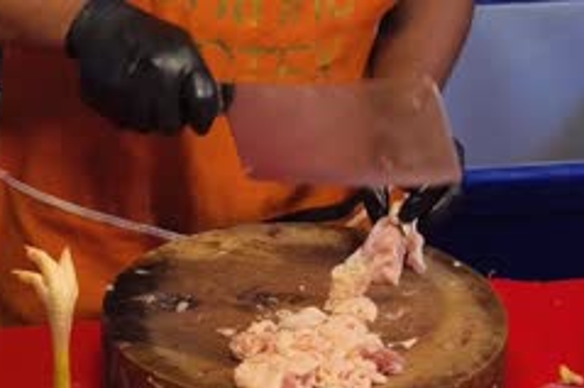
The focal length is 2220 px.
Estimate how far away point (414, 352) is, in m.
2.01
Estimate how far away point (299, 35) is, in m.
2.29
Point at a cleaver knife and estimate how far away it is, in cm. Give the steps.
Position in the image: (345, 132)
Endpoints: (230, 125), (453, 142)
Size in the image = sqrt((453 - 230)^2 + (142 - 125)^2) = 224 px
Physical size: about 21.1 cm
Distance = focal length * physical size / size in the image = 2220 * 21.1 / 224 = 209.1 cm
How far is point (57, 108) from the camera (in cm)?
234.0
